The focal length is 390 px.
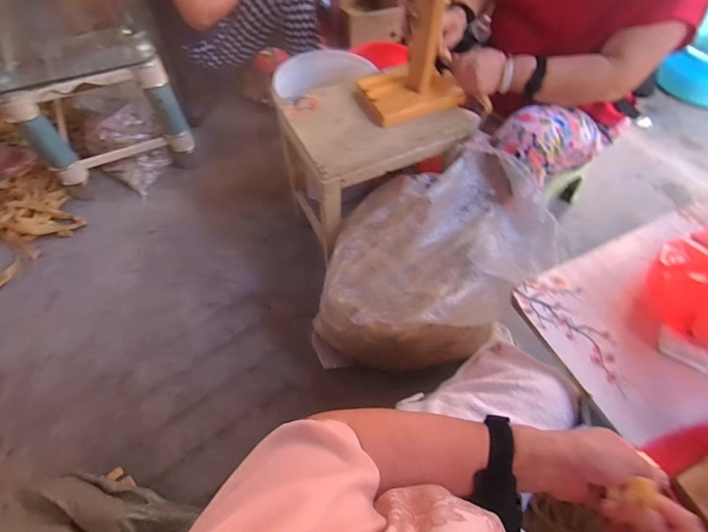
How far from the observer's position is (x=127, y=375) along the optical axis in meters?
1.029

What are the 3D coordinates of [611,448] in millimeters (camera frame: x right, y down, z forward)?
(242, 172, 365)

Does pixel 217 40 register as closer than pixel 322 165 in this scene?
No

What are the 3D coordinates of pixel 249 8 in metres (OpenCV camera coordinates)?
(-0.321, -0.795, 1.229)

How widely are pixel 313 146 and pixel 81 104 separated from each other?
3.217 ft

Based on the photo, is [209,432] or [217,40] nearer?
[209,432]

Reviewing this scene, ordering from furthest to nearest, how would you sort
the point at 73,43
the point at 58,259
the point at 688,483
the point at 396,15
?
1. the point at 73,43
2. the point at 396,15
3. the point at 58,259
4. the point at 688,483

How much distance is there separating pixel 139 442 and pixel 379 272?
27.47 inches

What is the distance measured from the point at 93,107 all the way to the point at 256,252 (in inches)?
28.23

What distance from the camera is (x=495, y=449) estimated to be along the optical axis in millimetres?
349

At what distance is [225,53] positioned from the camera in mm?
1350

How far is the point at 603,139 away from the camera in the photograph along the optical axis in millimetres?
988

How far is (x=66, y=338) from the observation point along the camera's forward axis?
1.103 meters

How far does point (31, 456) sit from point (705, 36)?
115.96 inches

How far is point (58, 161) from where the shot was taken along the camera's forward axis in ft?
4.105

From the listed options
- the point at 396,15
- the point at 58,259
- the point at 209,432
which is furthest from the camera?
the point at 396,15

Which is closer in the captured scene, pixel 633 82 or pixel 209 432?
pixel 633 82

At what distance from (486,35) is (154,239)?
1.159 m

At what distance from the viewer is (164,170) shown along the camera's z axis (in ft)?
4.628

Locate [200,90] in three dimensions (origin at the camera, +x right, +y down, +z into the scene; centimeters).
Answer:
(-60.1, -68.8, 156.3)

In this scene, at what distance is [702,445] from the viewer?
1.604 ft

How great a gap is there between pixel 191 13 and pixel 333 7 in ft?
1.995

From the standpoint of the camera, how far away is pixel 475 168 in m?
0.861
